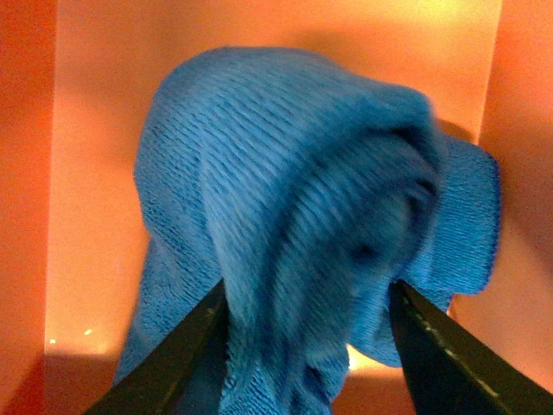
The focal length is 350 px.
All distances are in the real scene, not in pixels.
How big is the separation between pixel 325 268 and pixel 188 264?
0.172 ft

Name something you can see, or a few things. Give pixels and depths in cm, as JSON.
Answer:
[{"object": "bin", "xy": [96, 104], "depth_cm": 16.4}, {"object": "towel", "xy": [294, 199], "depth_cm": 7.4}]

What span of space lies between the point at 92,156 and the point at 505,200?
191 millimetres

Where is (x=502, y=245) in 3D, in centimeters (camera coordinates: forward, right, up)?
(14.6, 9.7, -1.4)

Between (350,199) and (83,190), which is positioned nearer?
(350,199)

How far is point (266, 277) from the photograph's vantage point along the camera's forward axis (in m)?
0.079

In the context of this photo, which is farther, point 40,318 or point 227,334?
point 40,318

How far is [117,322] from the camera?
0.179 metres

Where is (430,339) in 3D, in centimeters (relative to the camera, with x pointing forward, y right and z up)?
(7.5, 3.4, -2.8)

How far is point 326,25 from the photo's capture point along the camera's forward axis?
0.163m

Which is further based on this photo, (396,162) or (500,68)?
(500,68)

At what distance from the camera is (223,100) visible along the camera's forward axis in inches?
3.35

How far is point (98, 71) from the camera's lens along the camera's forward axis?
162 millimetres

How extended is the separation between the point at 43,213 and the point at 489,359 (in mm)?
187

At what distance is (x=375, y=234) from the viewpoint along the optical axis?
0.083m

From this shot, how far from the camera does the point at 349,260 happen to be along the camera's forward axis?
0.083 metres

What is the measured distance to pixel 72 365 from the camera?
180 millimetres
